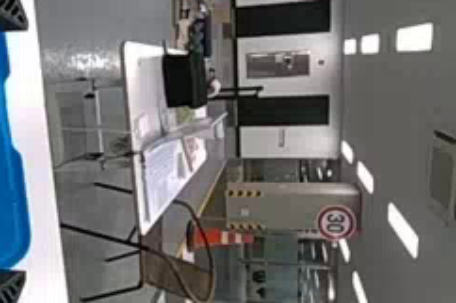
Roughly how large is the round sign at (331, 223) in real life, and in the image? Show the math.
True size ≈ 44.8 cm
Endpoints: (317, 223), (355, 223)
Apparent size = 355 - 317 = 38 px
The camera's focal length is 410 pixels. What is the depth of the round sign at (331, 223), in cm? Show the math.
Depth = focal length · true size / apparent size = 410 · 44.8 / 38 = 483.4 cm
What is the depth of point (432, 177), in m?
4.195
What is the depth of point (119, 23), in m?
3.052
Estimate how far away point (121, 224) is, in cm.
301.2
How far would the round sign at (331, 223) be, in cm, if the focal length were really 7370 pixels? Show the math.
Depth = focal length · true size / apparent size = 7370 · 44.8 / 38 = 8688.8 cm
